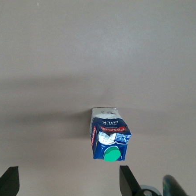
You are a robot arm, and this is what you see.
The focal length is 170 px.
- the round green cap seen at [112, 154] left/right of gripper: right
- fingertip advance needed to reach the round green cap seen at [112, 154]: 6 in
